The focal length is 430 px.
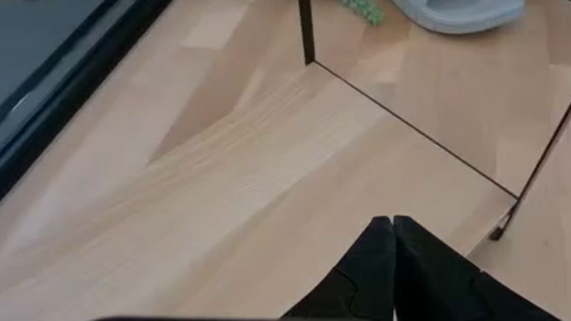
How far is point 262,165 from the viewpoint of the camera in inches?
11.85

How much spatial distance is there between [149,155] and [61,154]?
8.1cm

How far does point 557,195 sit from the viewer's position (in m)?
0.30

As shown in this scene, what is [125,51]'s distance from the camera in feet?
1.62

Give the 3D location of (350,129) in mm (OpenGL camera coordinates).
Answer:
(49, 23, -310)

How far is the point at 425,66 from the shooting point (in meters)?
0.42

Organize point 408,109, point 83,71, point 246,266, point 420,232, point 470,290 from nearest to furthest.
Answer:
point 470,290 → point 420,232 → point 246,266 → point 408,109 → point 83,71

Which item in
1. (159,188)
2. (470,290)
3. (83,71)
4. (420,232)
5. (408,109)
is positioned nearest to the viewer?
(470,290)

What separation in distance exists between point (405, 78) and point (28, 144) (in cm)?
34.6

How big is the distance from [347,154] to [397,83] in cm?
14.6

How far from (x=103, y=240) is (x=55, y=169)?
0.478 ft

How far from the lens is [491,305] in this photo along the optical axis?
5.8cm

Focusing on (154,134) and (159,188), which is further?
(154,134)

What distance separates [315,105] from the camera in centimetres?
33.1

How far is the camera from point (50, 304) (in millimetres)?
259

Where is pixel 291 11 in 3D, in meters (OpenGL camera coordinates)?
(0.009, 0.176, -0.506)

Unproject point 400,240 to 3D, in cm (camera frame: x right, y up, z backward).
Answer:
(2.4, -1.6, -8.6)

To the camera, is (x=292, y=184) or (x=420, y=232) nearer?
(x=420, y=232)

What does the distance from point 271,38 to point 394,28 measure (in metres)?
0.14

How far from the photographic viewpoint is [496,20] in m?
0.41

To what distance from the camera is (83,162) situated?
15.52 inches

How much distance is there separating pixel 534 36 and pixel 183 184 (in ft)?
1.26

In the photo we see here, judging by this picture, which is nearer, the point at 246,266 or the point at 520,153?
the point at 246,266
